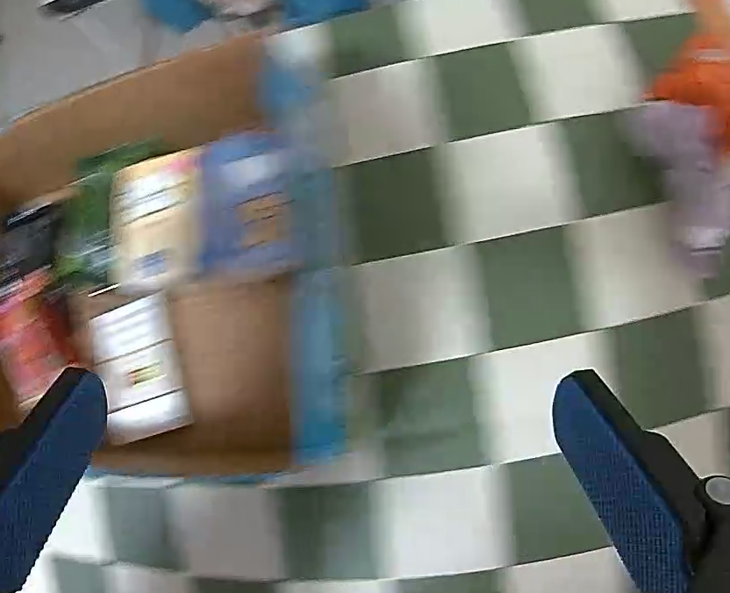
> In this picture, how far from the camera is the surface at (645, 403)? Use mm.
320 millimeters
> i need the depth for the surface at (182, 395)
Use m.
0.372 meters
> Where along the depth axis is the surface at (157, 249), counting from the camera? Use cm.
35.0 centimeters
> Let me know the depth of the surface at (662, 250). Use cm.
33.0 centimeters
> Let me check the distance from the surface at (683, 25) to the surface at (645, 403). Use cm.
29.2 centimeters
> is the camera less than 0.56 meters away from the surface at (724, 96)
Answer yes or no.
yes
